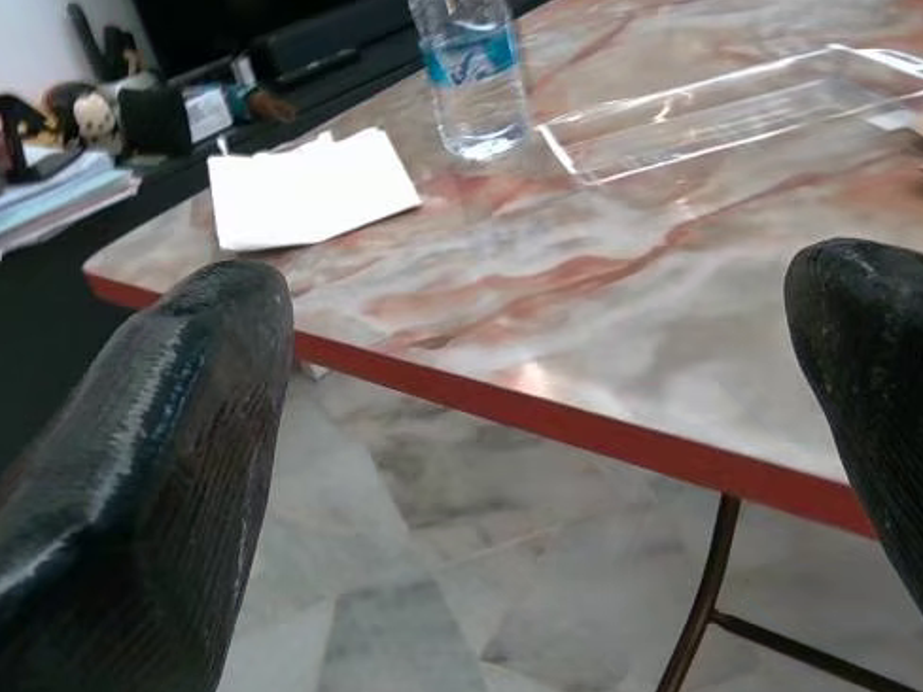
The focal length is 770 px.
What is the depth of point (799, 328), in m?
0.096
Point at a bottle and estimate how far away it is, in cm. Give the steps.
Pixel: (468, 31)
Endpoints: (419, 36), (511, 20)
Span in the image = sqrt((511 - 419)^2 + (36 - 20)^2) = 93 px
Real span ≈ 5.3 cm
Depth = focal length * real span / span in the image = 770 * 5.3 / 93 = 43.9 cm
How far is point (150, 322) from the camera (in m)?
0.073
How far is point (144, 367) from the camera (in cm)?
6.6
